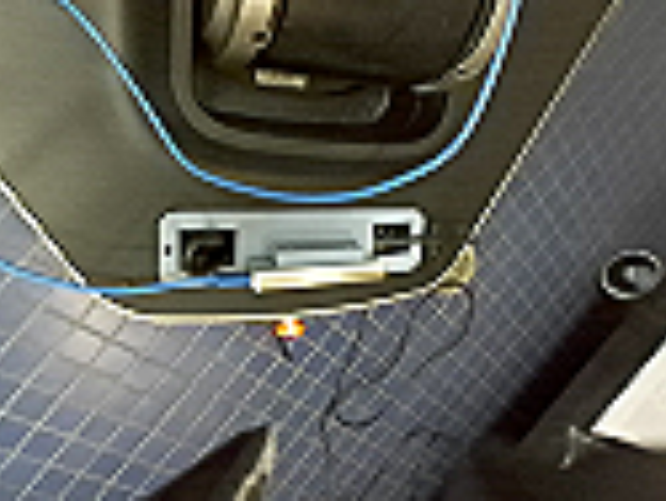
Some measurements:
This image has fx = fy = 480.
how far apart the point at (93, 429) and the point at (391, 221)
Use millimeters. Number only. 576
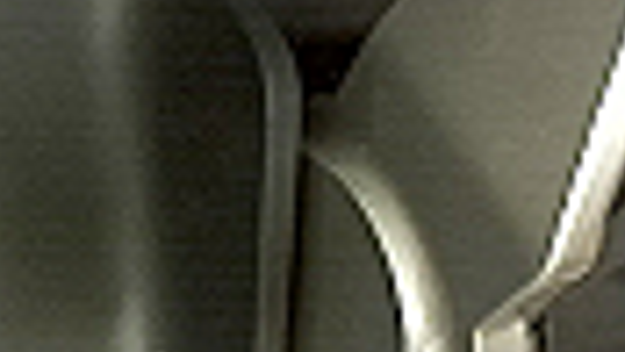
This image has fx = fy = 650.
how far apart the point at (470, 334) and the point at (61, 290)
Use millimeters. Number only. 115
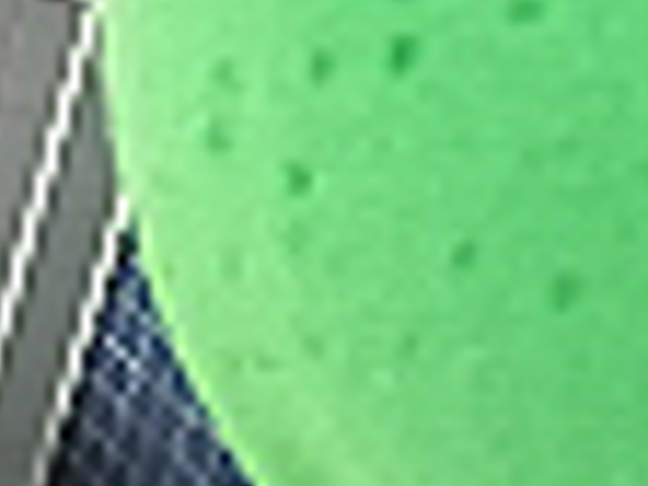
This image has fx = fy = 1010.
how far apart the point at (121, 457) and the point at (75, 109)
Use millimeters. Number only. 402
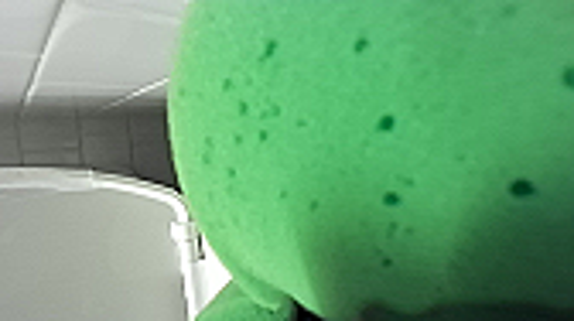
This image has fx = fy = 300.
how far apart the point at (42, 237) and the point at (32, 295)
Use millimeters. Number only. 65
